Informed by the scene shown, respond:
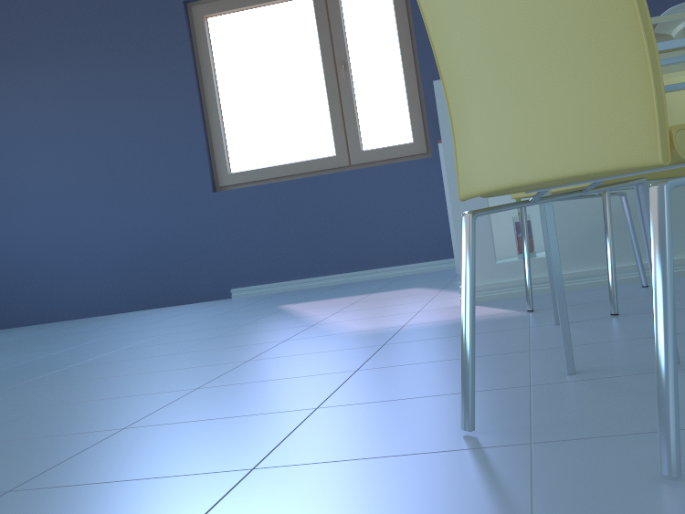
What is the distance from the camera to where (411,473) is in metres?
1.00

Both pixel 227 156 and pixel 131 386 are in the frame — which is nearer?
pixel 131 386

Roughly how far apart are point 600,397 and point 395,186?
3956 millimetres

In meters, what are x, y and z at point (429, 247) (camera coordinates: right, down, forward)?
(0.55, -0.06, 5.11)

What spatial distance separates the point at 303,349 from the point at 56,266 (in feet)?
12.7

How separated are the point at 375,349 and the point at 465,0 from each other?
4.01 ft

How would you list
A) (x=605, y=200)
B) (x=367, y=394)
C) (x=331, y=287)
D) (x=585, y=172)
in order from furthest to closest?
(x=331, y=287) → (x=605, y=200) → (x=367, y=394) → (x=585, y=172)

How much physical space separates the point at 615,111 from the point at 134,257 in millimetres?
4984

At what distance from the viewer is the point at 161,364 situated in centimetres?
247

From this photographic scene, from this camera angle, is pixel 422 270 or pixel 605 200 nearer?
pixel 605 200

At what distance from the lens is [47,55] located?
5.62 m

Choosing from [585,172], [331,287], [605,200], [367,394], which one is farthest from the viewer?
[331,287]

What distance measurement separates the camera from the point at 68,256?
18.6ft

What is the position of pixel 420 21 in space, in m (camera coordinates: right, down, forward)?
(0.49, -1.46, 5.04)

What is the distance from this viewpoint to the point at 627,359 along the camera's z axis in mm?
1490

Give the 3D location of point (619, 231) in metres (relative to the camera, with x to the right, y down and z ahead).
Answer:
(0.95, -0.09, 2.75)

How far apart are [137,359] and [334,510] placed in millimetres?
1920

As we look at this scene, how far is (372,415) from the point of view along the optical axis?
1352 mm

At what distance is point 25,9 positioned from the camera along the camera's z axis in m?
5.63

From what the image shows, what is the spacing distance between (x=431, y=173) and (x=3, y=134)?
2995 millimetres

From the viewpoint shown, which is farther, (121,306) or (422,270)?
(121,306)

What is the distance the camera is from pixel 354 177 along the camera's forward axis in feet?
17.0

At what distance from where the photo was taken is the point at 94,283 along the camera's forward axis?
5.64 meters
